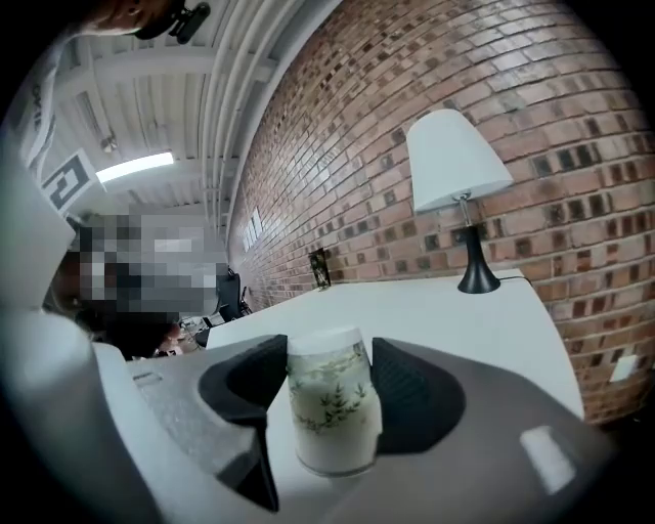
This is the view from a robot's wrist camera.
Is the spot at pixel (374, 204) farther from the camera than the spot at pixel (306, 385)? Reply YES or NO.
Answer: YES
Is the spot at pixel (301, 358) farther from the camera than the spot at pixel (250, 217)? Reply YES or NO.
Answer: NO
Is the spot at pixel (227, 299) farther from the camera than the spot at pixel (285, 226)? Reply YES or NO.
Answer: YES
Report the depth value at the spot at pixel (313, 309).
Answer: about 482 mm
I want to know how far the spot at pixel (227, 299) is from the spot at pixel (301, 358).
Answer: about 1906 mm
